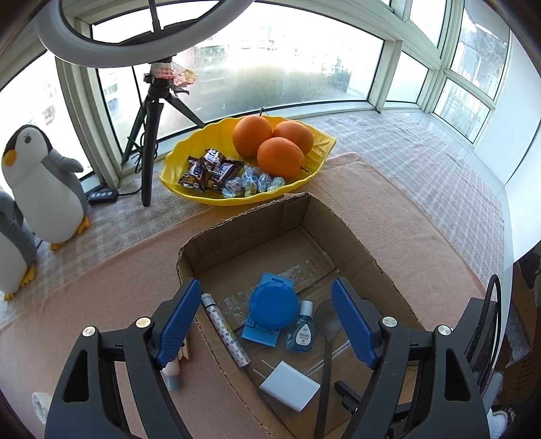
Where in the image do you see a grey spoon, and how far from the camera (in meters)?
(328, 324), 0.196 meters

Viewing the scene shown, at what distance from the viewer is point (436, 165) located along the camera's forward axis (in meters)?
0.47

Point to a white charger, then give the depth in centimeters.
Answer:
[291,385], 14.3 centimeters

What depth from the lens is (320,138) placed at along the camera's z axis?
357 millimetres

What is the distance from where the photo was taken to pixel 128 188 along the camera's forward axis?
309 millimetres

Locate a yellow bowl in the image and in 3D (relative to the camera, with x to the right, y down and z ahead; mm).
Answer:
(314, 162), at (83, -107, 342)

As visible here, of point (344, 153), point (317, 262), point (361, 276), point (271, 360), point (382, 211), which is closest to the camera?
point (271, 360)

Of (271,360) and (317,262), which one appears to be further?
(317,262)

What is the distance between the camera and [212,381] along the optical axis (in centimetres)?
16.2

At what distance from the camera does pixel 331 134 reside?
0.47 metres

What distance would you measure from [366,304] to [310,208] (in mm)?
173

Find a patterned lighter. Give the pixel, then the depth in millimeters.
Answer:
[225, 329], 172 millimeters

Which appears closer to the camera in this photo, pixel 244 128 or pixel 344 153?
pixel 244 128

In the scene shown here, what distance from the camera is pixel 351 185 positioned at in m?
0.35

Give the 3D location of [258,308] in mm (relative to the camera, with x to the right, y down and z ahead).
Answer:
(-8, 81, 187)

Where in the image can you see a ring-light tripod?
[150, 135]

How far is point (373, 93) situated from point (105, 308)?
973mm

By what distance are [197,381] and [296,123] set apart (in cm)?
39.8

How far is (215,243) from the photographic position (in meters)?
0.21

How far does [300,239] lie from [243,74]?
366 millimetres

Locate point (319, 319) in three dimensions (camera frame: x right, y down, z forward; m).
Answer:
(0.055, 0.100, 0.197)

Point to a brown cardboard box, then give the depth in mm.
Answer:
[369, 257], 192 mm

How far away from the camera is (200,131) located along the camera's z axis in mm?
333
